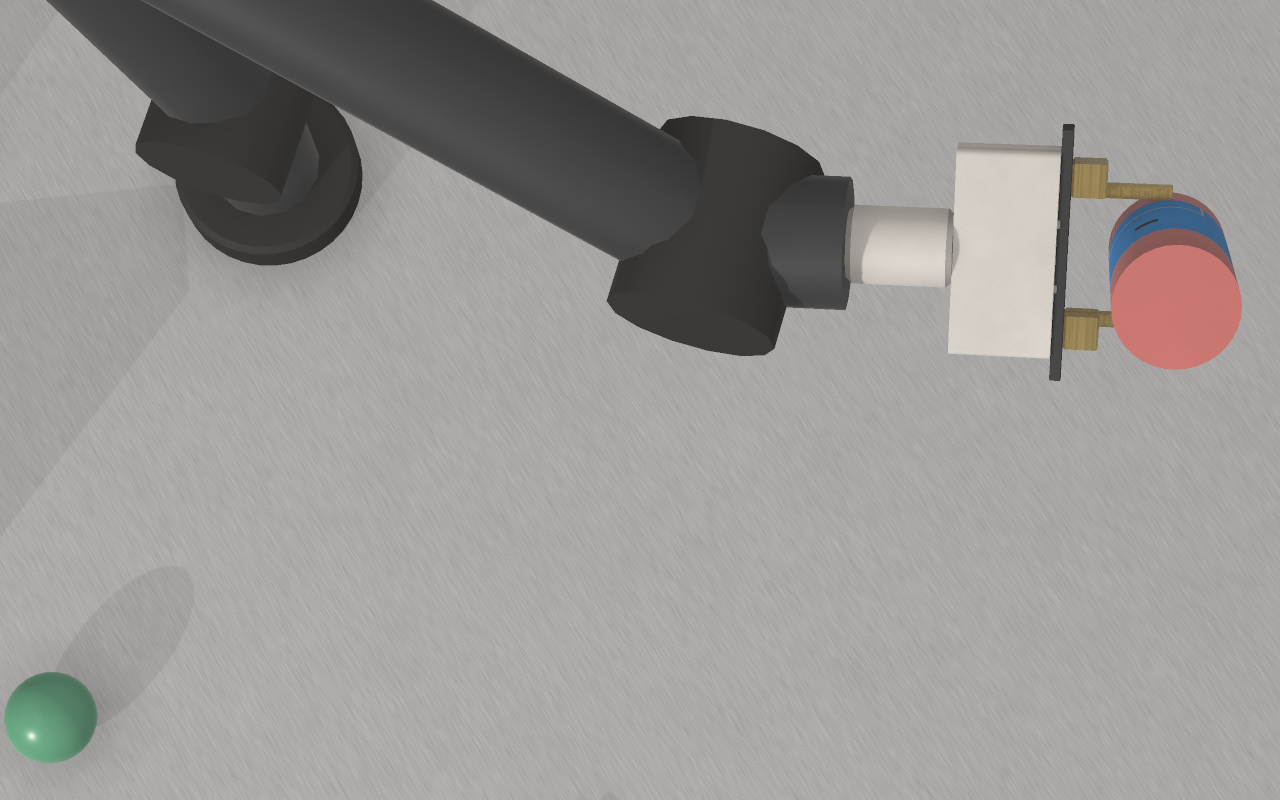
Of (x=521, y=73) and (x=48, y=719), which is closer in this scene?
(x=521, y=73)

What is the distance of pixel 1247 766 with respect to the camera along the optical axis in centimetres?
152.5

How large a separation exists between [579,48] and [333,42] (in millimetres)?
475

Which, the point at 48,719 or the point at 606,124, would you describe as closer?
the point at 606,124

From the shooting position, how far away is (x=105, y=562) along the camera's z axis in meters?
1.549

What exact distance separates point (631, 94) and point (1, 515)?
499mm

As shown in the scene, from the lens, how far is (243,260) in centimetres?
158.4

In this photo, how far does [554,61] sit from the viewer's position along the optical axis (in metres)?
1.624

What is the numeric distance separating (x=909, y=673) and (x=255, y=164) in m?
0.522

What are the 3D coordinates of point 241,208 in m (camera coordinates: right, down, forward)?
(-0.258, -0.124, 1.558)

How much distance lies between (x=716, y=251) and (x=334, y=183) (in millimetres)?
421

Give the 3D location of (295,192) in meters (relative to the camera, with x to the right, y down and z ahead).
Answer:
(-0.221, -0.133, 1.545)

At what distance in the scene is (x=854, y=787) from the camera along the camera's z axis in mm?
1521

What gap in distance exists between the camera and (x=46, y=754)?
147.9 cm

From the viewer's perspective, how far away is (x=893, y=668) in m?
1.537

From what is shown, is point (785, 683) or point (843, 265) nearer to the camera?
point (843, 265)

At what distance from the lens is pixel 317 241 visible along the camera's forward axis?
5.152 ft
